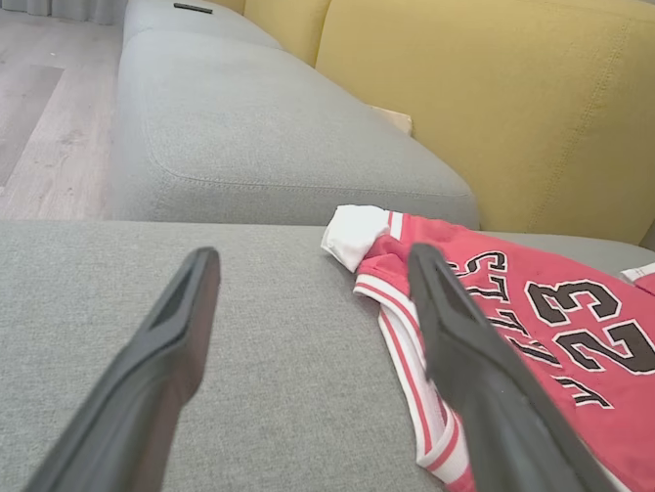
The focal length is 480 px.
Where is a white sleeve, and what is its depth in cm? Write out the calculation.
Pixel: (360, 220)
Opposite edges: (335, 213), (372, 243)
Span in pixels = √((372 - 335)² + (243 - 213)²) = 48 px
Actual span ≈ 3.9 cm
Depth = focal length · actual span / span in pixels = 480 · 3.9 / 48 = 39.0 cm
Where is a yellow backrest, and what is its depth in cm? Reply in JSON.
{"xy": [550, 81], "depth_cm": 75.0}
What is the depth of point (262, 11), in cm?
230.9
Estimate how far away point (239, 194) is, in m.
0.637
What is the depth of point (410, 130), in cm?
108.9
